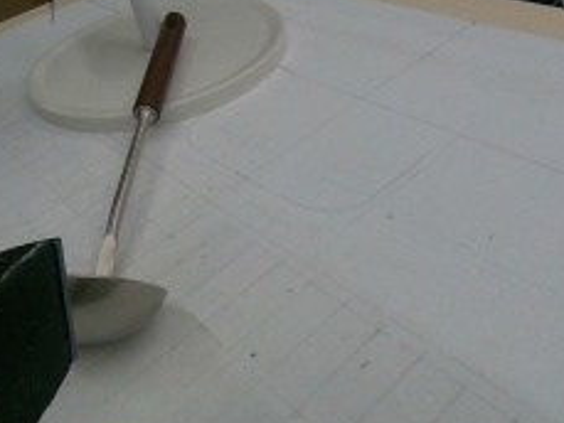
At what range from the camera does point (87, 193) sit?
314 millimetres

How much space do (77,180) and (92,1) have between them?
13.25 inches

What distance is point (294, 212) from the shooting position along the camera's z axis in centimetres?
27.4

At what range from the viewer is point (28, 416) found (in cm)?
7.5

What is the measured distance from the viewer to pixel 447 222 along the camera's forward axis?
0.254m

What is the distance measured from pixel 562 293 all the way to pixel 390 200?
90 millimetres

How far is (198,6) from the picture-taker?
0.480 metres

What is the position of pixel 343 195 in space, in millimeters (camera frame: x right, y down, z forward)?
(32, -8, 280)

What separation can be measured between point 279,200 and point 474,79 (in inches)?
6.24

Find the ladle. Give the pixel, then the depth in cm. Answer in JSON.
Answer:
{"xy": [119, 293], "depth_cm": 19.0}

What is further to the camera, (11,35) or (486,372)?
(11,35)

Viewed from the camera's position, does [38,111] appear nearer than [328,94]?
No

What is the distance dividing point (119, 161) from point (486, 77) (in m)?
0.238

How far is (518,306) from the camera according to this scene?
0.701ft

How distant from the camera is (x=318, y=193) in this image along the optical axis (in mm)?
284

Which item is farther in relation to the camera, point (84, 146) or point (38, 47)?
point (38, 47)

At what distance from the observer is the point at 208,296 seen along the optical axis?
240mm

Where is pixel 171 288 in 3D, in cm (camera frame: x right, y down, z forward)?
(-5.2, 3.6, 24.7)
